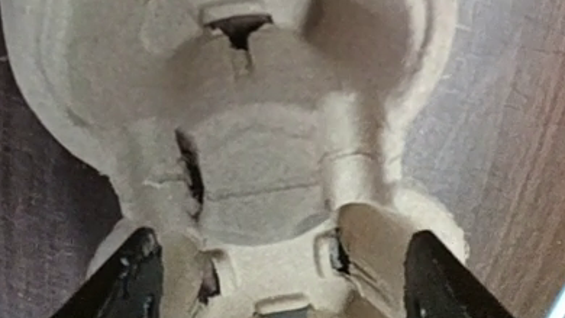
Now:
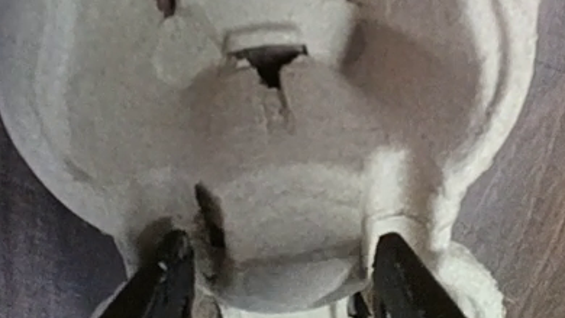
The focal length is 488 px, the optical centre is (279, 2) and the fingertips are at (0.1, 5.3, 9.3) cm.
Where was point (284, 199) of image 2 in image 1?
[248, 134]
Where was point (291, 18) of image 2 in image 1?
out of view
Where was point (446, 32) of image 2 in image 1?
out of view
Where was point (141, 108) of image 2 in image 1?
[130, 73]
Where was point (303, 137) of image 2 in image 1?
[264, 84]
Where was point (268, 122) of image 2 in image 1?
[235, 75]
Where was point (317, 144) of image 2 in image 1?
[276, 89]
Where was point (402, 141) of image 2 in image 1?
[351, 86]
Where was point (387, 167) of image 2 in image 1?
[340, 109]
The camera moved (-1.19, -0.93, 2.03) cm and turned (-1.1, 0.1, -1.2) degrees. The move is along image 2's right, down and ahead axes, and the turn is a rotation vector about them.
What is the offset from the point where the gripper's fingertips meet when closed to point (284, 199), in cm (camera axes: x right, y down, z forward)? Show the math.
In image 1: (248, 134)
Lens distortion: too large to triangulate
Depth ≈ 9.0 cm
Right of the camera ≈ 0.1 cm
Down from the camera ≈ 3.8 cm
From the fingertips = (right, down, depth) - fingertips = (0.1, 3.8, 9.0) - (0.1, 5.3, 9.3) = (0.0, -1.5, -0.3) cm
Would the fingertips close on that exact spot? maybe
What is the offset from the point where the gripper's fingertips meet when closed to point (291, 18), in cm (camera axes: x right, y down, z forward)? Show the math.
In image 1: out of view, so can't triangulate
Depth ≈ 12.4 cm
Right of the camera = (x - centre x) × depth / focal length = (291 - 279) × 12.4 / 488 = 0.3 cm
Down from the camera = (y - centre y) × depth / focal length = (18 - 2) × 12.4 / 488 = 0.4 cm
From the fingertips = (right, down, depth) - fingertips = (0.3, 0.4, 12.4) - (0.1, 5.3, 9.3) = (0.2, -4.9, 3.1) cm
Would the fingertips close on that exact spot? no
